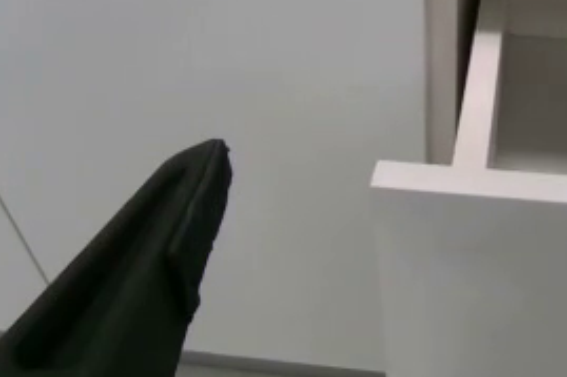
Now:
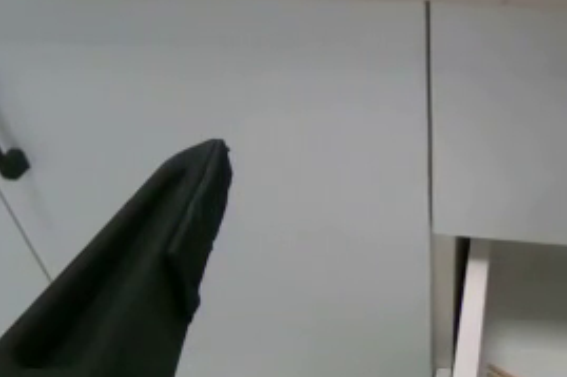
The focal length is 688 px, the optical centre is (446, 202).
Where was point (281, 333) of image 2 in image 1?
[234, 162]
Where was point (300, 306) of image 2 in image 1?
[255, 114]
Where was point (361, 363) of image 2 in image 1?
[337, 205]
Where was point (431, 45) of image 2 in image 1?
out of view
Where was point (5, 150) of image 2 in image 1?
out of view
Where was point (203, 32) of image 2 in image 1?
out of view
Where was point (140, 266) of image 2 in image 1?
on the gripper
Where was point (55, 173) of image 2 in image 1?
out of view
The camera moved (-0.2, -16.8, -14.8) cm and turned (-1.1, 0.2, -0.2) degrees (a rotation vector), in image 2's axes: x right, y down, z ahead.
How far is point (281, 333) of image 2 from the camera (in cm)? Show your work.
Same point in image 1: (234, 162)
Lens distortion: small
Without the rotation = (234, 162) rotated by (1.1, -0.2, 0.2) degrees = (231, 148)
Parallax in y = 148 - 333 = -185 px
Pixels from centre = 148 - 202 = -54 px
Depth = (focal length * move down - pixels from centre * move ahead) / parallax = (688 * (-16.8) - (-54) * (-14.8)) / (-185) = (-11558.4 - 799.2) / (-185) = -12357.6 / (-185) = 66.8 cm
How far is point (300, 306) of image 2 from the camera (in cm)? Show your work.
Same point in image 1: (255, 114)
Lens distortion: small
Without the rotation = (255, 114) rotated by (1.1, -0.2, 0.2) degrees = (252, 100)
Parallax in y = 100 - 306 = -206 px
Pixels from centre = 100 - 202 = -102 px
Depth = (focal length * move down - pixels from centre * move ahead) / parallax = (688 * (-16.8) - (-102) * (-14.8)) / (-206) = (-11558.4 - 1509.6) / (-206) = -13068 / (-206) = 63.4 cm
